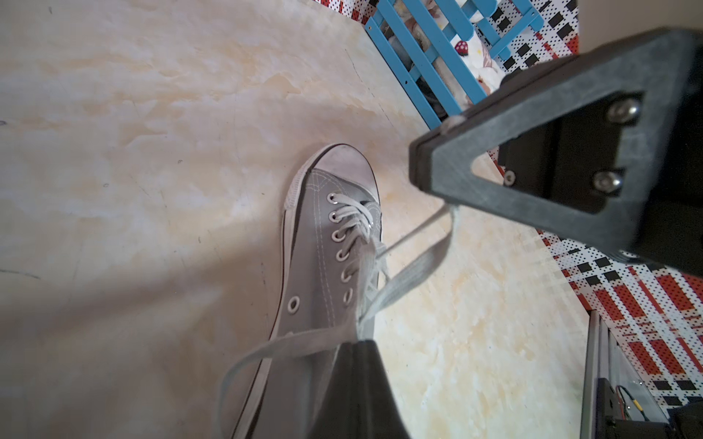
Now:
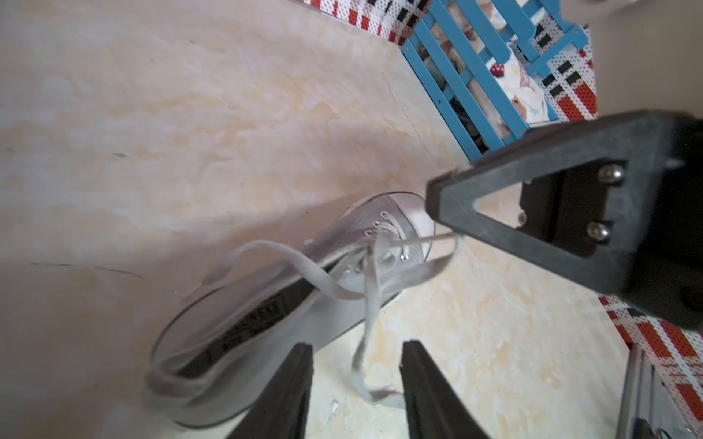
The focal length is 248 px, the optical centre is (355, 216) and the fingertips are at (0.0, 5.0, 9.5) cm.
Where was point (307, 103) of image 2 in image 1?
[260, 74]
